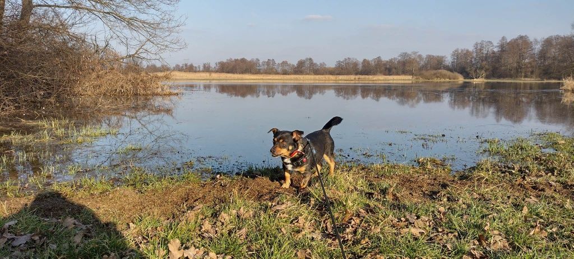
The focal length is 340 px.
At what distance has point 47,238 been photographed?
2732mm

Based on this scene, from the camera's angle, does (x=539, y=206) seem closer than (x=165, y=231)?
No

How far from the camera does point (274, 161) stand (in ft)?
20.3

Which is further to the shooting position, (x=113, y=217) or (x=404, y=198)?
(x=404, y=198)

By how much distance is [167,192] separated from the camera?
13.1ft

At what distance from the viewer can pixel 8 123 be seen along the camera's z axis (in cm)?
909

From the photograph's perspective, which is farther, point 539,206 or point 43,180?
point 43,180

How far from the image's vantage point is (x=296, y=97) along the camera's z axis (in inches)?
800

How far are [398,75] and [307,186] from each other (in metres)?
77.3

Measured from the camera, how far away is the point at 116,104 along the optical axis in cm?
1504

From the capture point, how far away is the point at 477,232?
9.67 feet

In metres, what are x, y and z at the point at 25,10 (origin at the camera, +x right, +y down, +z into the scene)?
(-8.29, -3.75, 10.70)

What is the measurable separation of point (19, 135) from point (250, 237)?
23.6 feet

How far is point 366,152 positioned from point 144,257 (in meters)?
5.04

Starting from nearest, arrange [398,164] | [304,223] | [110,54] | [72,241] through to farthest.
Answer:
[72,241] < [304,223] < [398,164] < [110,54]

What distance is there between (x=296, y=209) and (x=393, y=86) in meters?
34.9

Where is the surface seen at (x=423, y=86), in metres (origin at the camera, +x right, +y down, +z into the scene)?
(14.23, -4.44, 35.16)

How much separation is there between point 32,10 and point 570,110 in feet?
67.8

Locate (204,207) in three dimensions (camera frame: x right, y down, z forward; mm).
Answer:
(-835, 793, 3432)

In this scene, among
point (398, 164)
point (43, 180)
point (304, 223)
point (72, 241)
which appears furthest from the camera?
point (398, 164)

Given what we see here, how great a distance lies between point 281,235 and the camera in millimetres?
2875

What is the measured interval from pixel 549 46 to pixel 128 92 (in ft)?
234

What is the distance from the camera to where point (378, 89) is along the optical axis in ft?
98.2
